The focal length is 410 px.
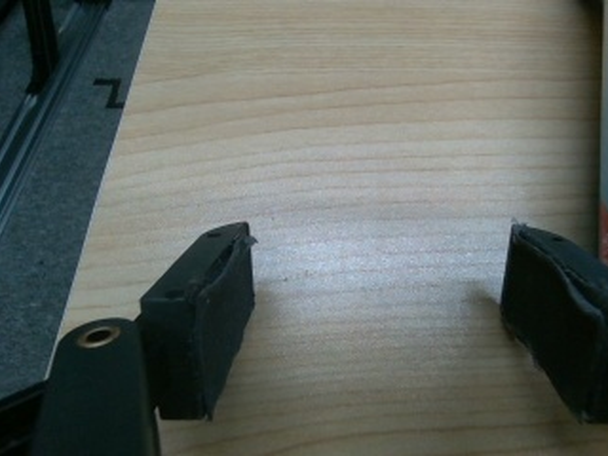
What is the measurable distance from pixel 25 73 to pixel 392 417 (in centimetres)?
129.6

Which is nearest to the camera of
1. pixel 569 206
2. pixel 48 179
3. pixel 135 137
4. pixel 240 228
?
pixel 240 228

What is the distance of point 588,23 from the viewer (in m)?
0.151

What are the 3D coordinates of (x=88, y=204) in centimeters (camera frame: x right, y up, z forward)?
(-44.4, 4.9, 89.5)

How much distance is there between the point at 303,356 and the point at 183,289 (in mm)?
46

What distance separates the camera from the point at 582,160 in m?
0.123

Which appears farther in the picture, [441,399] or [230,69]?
[230,69]

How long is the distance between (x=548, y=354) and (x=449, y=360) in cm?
3.1

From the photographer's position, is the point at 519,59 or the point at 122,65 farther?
the point at 122,65

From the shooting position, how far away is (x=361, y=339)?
106mm

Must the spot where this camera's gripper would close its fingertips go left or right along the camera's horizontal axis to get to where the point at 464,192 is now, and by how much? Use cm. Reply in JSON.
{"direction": "right", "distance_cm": 2.9}

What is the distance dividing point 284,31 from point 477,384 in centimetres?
13.7

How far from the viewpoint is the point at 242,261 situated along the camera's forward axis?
0.087m

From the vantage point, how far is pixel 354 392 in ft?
0.331

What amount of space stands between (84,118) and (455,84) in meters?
1.055

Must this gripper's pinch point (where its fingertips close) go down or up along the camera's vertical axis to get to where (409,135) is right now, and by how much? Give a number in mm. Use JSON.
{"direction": "up", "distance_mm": 37}

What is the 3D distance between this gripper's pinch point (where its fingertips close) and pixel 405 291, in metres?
0.013

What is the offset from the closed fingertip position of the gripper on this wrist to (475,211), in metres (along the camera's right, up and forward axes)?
(0.031, 0.012, 0.006)

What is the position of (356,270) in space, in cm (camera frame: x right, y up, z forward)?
(1.5, -1.2, 11.4)

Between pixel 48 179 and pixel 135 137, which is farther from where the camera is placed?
pixel 48 179

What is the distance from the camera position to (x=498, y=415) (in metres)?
0.095

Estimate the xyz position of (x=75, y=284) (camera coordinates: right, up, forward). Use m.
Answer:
(-0.062, -0.015, 0.119)

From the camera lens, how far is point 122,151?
13.6cm

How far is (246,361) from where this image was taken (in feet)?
0.349

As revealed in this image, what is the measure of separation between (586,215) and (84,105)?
3.715 feet

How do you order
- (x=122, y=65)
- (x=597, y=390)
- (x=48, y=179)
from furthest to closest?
(x=122, y=65), (x=48, y=179), (x=597, y=390)

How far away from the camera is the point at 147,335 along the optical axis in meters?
0.069
